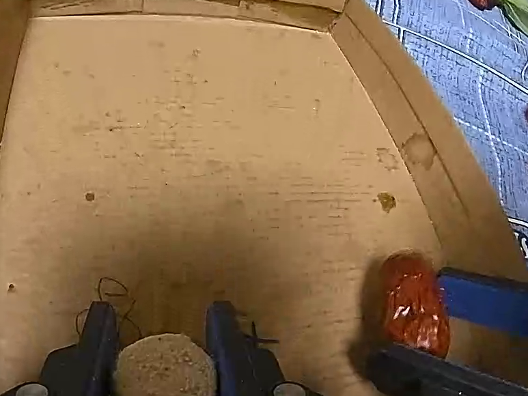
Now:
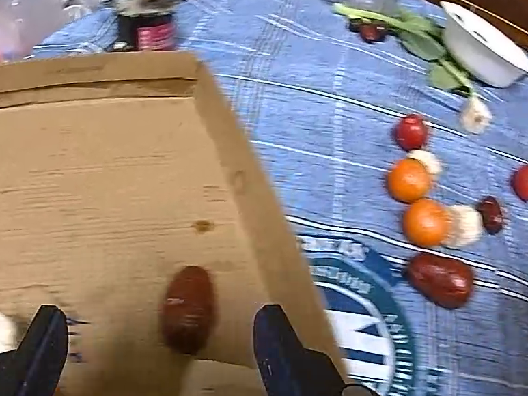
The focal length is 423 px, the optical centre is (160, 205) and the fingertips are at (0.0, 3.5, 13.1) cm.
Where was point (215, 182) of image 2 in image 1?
[385, 144]
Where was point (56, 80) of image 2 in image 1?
out of view
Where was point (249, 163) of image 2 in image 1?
[443, 125]
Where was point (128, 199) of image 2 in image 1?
[284, 155]
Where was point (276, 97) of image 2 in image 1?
[420, 50]
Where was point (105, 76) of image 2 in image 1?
out of view
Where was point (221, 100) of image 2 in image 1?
[391, 42]
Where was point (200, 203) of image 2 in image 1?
[376, 169]
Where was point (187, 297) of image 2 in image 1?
[417, 302]
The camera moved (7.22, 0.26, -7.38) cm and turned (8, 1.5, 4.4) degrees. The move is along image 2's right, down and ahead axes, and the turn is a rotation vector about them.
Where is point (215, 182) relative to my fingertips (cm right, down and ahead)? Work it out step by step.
In image 1: (385, 144)
Lens distortion: too large to triangulate
Estimated depth ≈ 27.3 cm
Right of the camera = (x - centre x) * depth / focal length = (215 - 160) * 27.3 / 423 = 3.5 cm
Down from the camera = (y - centre y) * depth / focal length = (182 - 205) * 27.3 / 423 = -1.5 cm
Offset = (right, down, depth) - fingertips = (3.5, -1.5, 27.3) - (0.0, 3.5, 13.1) = (3.5, -5.0, 14.2) cm
Between the fingers? no
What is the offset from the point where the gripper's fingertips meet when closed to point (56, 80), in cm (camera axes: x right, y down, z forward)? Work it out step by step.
In image 1: out of view, so can't triangulate
Estimated depth ≈ 30.7 cm
Right of the camera ≈ -8.0 cm
Down from the camera ≈ -9.6 cm
Offset = (right, down, depth) - fingertips = (-8.0, -9.6, 30.7) - (0.0, 3.5, 13.1) = (-8.0, -13.1, 17.6) cm
Between the fingers? no
